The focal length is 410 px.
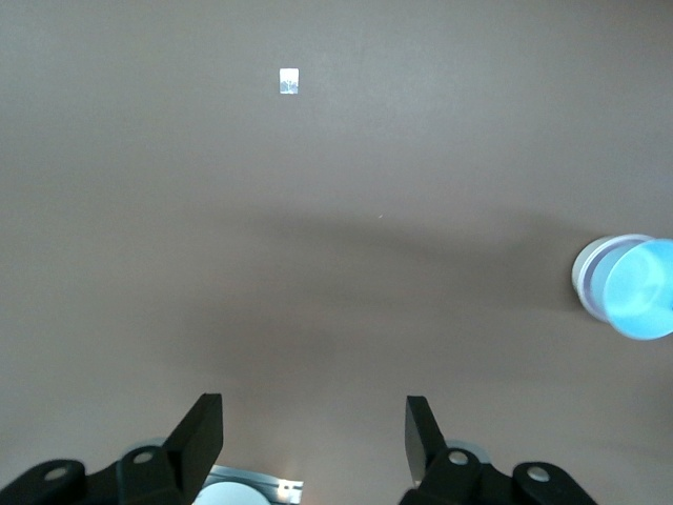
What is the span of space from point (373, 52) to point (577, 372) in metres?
0.548

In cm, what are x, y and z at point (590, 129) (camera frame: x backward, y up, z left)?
(-51.7, 16.3, -32.1)

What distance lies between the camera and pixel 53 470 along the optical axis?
0.329 ft

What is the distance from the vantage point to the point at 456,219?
56.4 centimetres

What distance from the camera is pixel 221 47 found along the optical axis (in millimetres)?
525

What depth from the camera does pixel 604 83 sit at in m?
0.500

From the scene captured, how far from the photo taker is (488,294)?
591 millimetres

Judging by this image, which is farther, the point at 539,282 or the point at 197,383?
the point at 197,383

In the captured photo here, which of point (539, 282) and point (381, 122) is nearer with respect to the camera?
point (381, 122)

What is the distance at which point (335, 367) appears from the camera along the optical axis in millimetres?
645

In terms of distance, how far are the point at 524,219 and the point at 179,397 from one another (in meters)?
0.613

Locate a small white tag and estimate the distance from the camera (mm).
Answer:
(289, 80), 530 mm

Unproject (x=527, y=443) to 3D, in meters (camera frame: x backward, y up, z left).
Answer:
(-0.653, -0.301, -0.303)

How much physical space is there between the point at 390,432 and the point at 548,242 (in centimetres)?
38.8

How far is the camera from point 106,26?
528 millimetres

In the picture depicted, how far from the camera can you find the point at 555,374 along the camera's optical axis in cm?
61.7

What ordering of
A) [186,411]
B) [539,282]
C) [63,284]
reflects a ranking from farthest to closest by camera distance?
1. [186,411]
2. [63,284]
3. [539,282]

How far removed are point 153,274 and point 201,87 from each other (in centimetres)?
28.4
